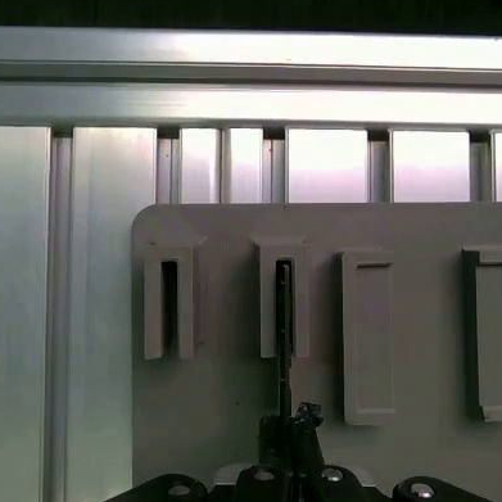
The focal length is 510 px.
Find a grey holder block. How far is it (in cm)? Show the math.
Pixel: (497, 277)
Edges: (495, 246), (501, 419)
Apparent size = sqrt((501 - 495)^2 + (419 - 246)^2) = 173 px
Actual size: about 5.9 cm
Depth = focal length * actual size / apparent size = 510 * 5.9 / 173 = 17.4 cm
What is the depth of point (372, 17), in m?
1.01
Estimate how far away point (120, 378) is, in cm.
18.3
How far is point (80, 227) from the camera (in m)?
0.19
